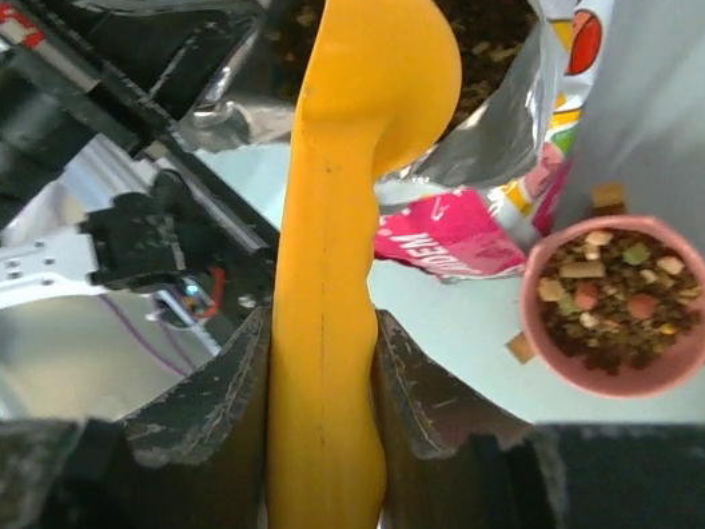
How much more distant from the viewpoint is the spot at (122, 80) than the spot at (429, 90) in inches? Leave out the unit. Answer: 4.1
Where along the depth axis is the spot at (290, 338), counting from the camera in inches? Leave out the unit. Answer: 4.5
Distance of the spot at (439, 458) from the lens in inches? Leave out the unit. Answer: 2.1
How much distance separates the camera from the spot at (684, 24) in inches? Leave out the unit. Answer: 16.9
Would you say the spot at (536, 330) lies more than 8 inches from where the camera is? Write 1 for yes and 0 for no. Answer: 1
